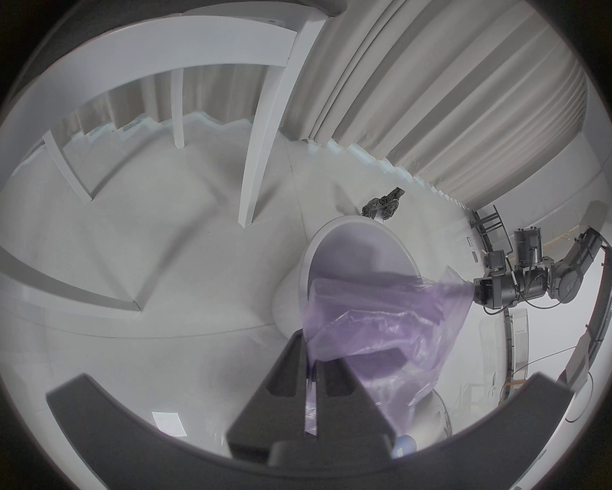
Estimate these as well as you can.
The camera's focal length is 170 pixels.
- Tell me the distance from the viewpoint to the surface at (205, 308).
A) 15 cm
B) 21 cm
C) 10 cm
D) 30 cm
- D) 30 cm
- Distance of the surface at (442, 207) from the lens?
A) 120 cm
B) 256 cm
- A) 120 cm
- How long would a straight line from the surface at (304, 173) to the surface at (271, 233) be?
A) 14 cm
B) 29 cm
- B) 29 cm
